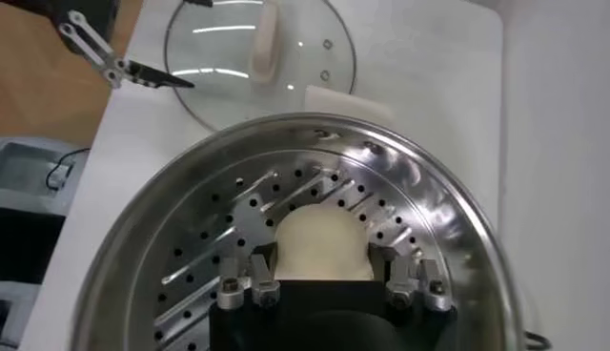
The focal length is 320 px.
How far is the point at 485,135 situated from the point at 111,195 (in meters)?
0.555

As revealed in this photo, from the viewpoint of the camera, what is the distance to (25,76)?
1124mm

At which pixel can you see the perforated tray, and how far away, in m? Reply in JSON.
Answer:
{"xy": [238, 215], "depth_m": 0.272}

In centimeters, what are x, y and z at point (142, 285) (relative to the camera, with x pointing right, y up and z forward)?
(-12.8, -8.2, 24.2)

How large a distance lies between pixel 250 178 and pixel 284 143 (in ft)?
0.147

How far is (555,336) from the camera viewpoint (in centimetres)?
37.2

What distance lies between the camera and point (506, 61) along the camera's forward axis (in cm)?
55.0

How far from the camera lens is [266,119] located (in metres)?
0.224

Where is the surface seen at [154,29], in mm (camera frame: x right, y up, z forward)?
(-222, 217, 453)

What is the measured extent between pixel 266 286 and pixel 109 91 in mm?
1291

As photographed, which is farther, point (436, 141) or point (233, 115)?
point (436, 141)

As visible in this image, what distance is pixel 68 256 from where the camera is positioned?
374mm

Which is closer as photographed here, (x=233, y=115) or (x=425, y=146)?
(x=233, y=115)

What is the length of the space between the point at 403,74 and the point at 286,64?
0.625 ft

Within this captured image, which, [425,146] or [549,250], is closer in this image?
[549,250]

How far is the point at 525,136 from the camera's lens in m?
0.478

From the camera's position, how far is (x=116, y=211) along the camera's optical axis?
0.393 meters

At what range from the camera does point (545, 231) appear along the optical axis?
1.354ft
